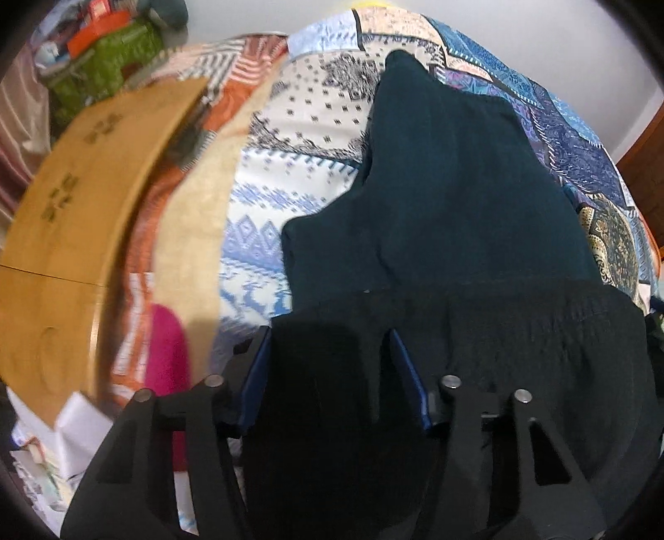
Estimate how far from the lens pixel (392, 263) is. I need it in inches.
5.9

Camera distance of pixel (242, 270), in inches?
5.4

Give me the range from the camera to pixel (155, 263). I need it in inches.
5.4

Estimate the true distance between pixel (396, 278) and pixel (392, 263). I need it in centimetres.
1.0

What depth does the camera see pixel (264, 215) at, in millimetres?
165

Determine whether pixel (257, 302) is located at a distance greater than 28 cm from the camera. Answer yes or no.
No

